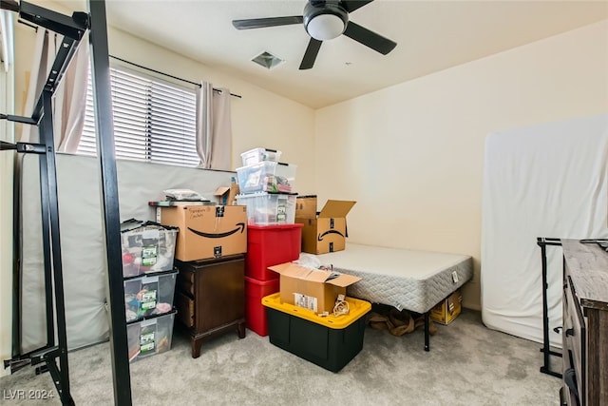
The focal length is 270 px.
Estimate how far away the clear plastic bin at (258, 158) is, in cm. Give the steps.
Endpoints: (241, 158), (281, 152)
True size ≈ 37.7 cm
Size in pixels = √((281 - 241)² + (158 - 152)²) = 40 px
Depth = focal length · true size / size in pixels = 270 · 37.7 / 40 = 254.5 cm
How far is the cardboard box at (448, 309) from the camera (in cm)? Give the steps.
Endpoints: (430, 319), (462, 295)
True size ≈ 36.2 cm
Size in pixels = √((462 - 430)² + (319 - 295)²) = 40 px
Depth = focal length · true size / size in pixels = 270 · 36.2 / 40 = 244.3 cm
